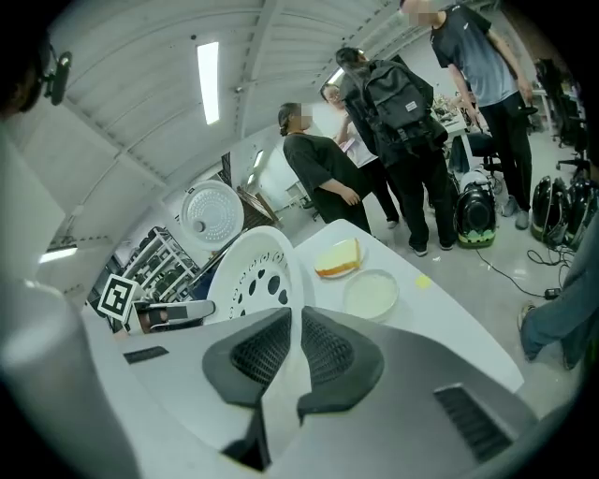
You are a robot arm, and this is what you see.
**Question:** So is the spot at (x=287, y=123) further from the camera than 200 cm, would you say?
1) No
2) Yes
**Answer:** 1)

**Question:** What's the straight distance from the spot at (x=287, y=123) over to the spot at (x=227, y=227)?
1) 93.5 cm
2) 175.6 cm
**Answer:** 1)

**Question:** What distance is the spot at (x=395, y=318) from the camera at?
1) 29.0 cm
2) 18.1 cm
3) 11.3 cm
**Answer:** 2)

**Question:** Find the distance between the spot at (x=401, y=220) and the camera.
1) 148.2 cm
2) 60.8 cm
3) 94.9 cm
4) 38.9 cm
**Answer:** 1)

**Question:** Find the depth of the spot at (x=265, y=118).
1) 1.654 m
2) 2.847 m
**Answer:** 2)

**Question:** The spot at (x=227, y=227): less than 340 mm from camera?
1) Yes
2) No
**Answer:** 2)

